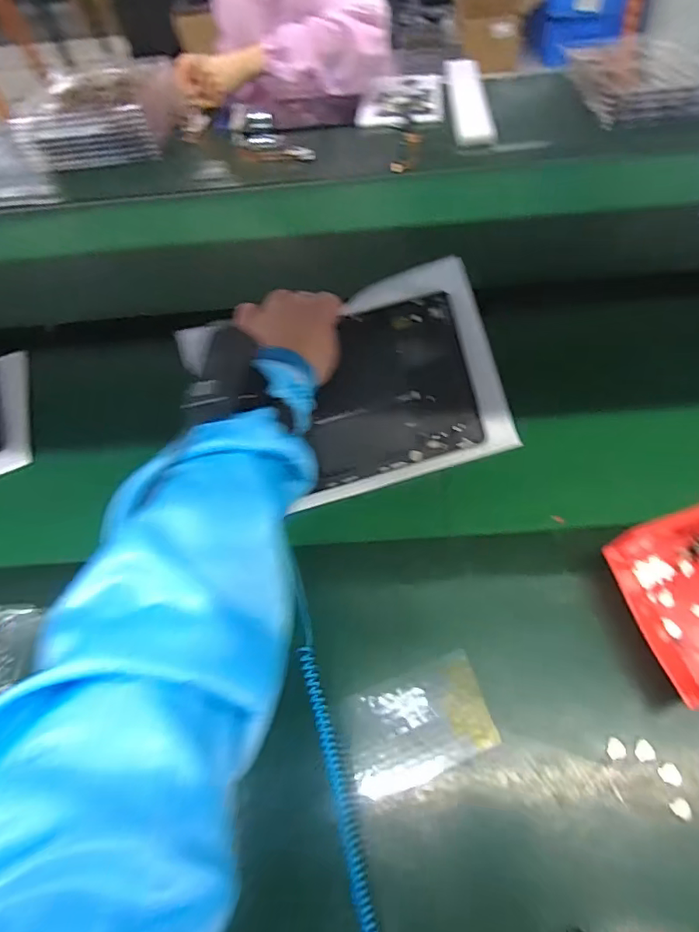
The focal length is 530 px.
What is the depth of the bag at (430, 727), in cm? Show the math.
Endpoints: (347, 759), (485, 700)
Real size ≈ 11.0 cm
Size in pixels = √((485 − 347)² + (759 − 700)²) = 150 px
Distance = focal length × real size / size in pixels = 530 × 11.0 / 150 = 38.9 cm
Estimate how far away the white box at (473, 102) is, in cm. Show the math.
Endpoints: (460, 58), (478, 146)
Real size ≈ 17.0 cm
Size in pixels = √((478 − 460)² + (146 − 58)²) = 90 px
Distance = focal length × real size / size in pixels = 530 × 17.0 / 90 = 100.1 cm
